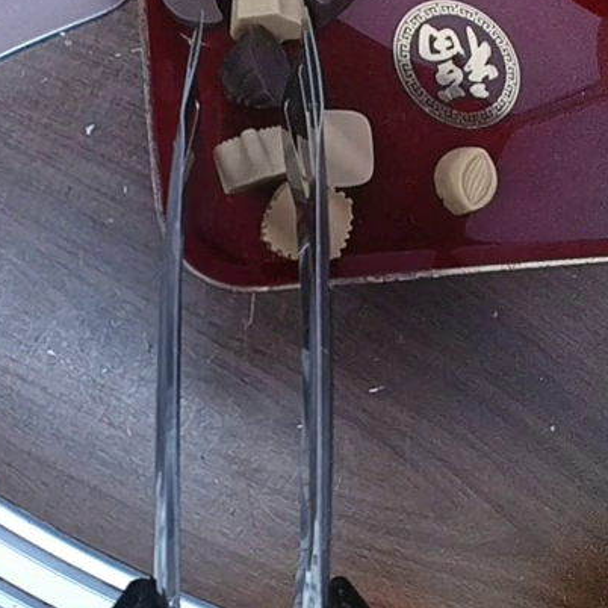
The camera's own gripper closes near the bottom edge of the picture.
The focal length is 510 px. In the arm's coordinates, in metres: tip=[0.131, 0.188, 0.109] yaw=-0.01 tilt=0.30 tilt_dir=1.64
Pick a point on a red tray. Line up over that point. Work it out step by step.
Red tray: pixel (595, 148)
Going straight down, the gripper lands at: (244, 436)
Offset right in the picture ~ 0.154 m
Offset up in the picture ~ 0.118 m
Picture right, in the arm's axes = (cos(yaw), sin(yaw)) = (cos(-0.01), sin(-0.01)) = (1.000, -0.010)
Picture up, in the arm's axes = (-sin(yaw), cos(yaw)) = (0.010, 1.000)
Move = offset right * picture right + offset up * picture up = 0.154 * (1.000, -0.010) + 0.118 * (0.010, 1.000) = (0.155, 0.116) m
Goal = tip + move = (0.131, 0.188) + (0.155, 0.116) = (0.286, 0.304) m
Length of the move = sqrt(0.155**2 + 0.116**2) = 0.194 m
Already lined up (within 0.02 m)? 0.194 >= 0.02, so no
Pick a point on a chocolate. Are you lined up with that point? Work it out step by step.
Chocolate: pixel (256, 68)
Going straight down, the gripper lands at: (244, 436)
Offset right in the picture ~ 0.006 m
Offset up in the picture ~ 0.128 m
Picture right, in the arm's axes = (cos(yaw), sin(yaw)) = (cos(-0.01), sin(-0.01)) = (1.000, -0.010)
Picture up, in the arm's axes = (-sin(yaw), cos(yaw)) = (0.010, 1.000)
Move = offset right * picture right + offset up * picture up = 0.006 * (1.000, -0.010) + 0.128 * (0.010, 1.000) = (0.007, 0.128) m
Goal = tip + move = (0.131, 0.188) + (0.007, 0.128) = (0.138, 0.316) m
Length of the move = sqrt(0.007**2 + 0.128**2) = 0.128 m
Lined up (within 0.02 m)? 0.128 >= 0.02, so no
